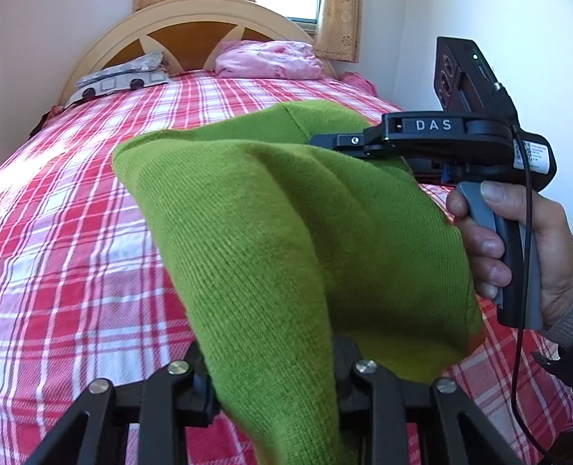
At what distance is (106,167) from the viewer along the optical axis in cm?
41.4

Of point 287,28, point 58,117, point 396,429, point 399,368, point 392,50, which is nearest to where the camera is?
point 396,429

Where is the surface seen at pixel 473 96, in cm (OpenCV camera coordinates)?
(12.4, -9.1, 13.2)

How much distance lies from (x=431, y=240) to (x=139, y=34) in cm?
186.6

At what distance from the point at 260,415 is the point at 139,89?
1.514 metres

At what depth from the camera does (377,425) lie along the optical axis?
0.051m

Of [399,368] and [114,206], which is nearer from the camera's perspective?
[399,368]

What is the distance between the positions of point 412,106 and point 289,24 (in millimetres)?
1128

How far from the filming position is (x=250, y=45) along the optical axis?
51.05 inches

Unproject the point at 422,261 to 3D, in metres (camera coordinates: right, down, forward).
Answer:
(0.076, 0.015, 0.137)

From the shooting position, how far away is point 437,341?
0.458ft

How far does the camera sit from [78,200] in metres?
0.338

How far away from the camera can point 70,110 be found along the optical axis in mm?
912

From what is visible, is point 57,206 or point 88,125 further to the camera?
point 88,125

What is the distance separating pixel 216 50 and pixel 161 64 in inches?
13.93

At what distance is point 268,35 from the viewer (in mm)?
1416

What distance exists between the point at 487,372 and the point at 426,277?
0.507 feet

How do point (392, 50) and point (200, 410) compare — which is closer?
point (200, 410)

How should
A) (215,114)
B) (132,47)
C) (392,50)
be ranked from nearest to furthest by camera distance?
1. (215,114)
2. (132,47)
3. (392,50)

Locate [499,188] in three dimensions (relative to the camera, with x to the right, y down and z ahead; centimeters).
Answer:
(13.7, -3.0, 13.4)

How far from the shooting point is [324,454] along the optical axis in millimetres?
56

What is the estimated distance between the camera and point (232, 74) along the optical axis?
3.916ft

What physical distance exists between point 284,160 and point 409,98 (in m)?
2.255
